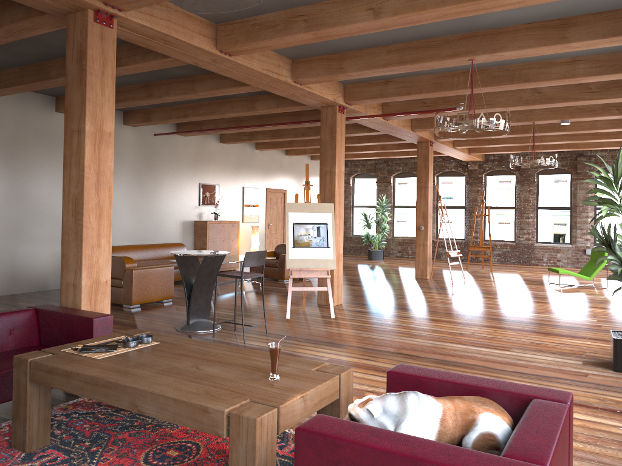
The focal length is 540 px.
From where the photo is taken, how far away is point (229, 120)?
11.2m

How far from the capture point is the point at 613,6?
501cm

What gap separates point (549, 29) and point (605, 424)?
12.1 feet

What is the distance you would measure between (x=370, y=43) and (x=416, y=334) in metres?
3.45

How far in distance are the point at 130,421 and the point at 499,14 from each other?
15.7 ft

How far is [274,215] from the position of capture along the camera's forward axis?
15.4 m

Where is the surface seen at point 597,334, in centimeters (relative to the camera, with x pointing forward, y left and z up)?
(655, -348, -154)

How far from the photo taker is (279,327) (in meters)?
6.64

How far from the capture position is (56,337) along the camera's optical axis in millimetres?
4237

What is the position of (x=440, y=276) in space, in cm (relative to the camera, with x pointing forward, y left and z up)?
(1253, -302, -160)

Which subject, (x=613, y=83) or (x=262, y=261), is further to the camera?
(x=613, y=83)

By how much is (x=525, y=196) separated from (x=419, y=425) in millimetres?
14552

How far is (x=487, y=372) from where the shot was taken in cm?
487

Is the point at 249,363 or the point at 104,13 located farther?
the point at 104,13

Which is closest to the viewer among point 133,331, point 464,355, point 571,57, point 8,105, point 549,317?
point 133,331

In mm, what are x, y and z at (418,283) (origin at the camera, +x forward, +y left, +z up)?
(11316, -2267, -1577)

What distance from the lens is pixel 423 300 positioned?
895 cm

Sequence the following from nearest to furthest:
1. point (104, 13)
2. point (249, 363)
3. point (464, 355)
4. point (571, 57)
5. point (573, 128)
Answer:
point (249, 363) → point (104, 13) → point (464, 355) → point (571, 57) → point (573, 128)

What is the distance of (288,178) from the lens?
15.9 meters

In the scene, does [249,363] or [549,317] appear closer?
[249,363]

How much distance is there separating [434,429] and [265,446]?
2.33ft

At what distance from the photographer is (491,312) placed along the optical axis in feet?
26.0

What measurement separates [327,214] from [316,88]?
176cm
